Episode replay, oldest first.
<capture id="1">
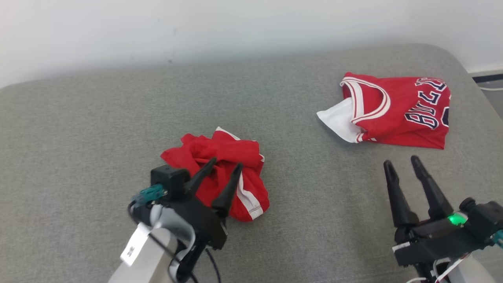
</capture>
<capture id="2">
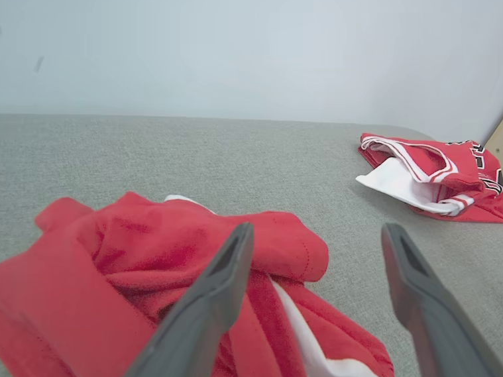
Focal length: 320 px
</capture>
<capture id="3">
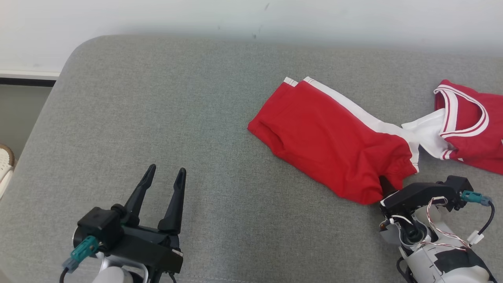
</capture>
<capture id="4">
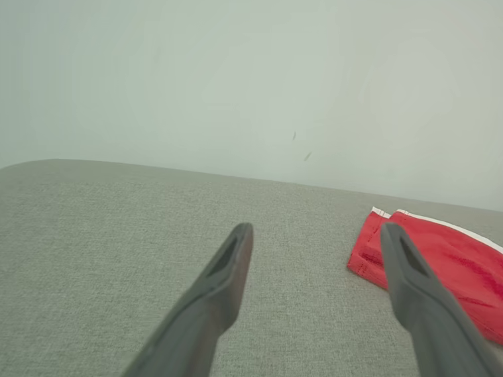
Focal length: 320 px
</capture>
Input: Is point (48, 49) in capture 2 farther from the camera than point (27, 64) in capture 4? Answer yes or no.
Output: no
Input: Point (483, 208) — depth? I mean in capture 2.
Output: approximately 371 millimeters
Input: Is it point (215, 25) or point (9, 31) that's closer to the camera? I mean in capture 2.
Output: point (9, 31)
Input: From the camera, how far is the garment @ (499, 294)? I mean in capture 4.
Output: approximately 261 millimeters
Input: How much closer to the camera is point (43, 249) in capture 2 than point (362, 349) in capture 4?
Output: 90 millimeters
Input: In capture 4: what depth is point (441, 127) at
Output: approximately 578 millimeters
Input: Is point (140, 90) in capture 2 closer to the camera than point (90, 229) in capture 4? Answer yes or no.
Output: no
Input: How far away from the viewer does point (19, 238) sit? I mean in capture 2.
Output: approximately 219 millimeters
